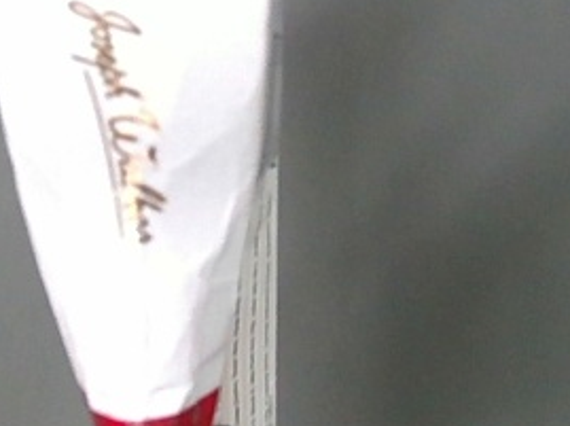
Q1. Give me the depth of pixel column 458, row 47.
1. 14.6in
2. 7.9in
3. 27.0in
A1. 1

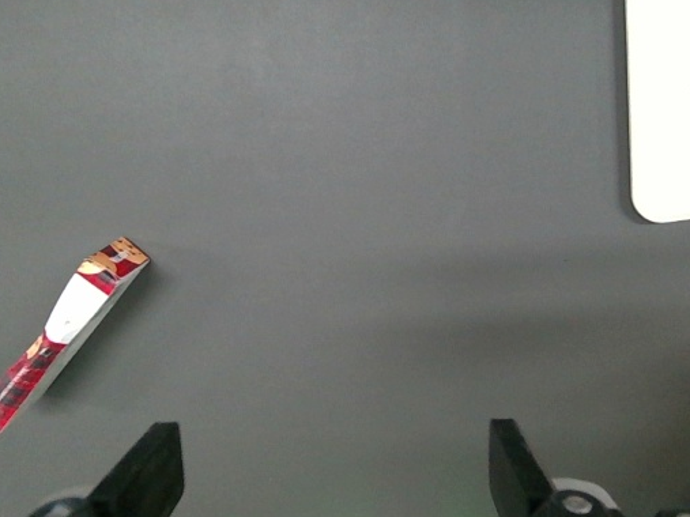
Q2. Give me the depth of the whole box @ column 60, row 335.
1. 7.1in
2. 12.4in
3. 21.9in
4. 4.0in
A2. 3

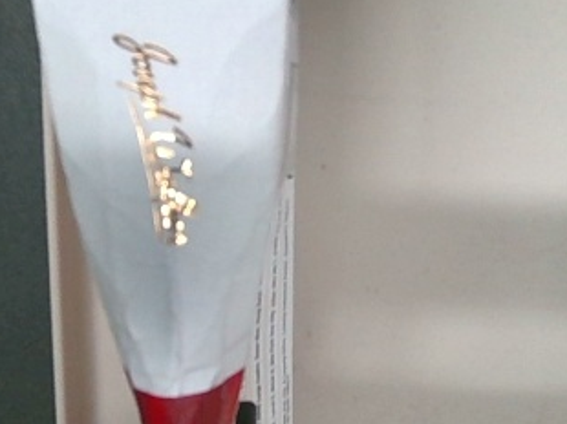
Q3. Give me the depth of the box @ column 161, row 121.
1. 4.0in
2. 6.6in
A3. 1

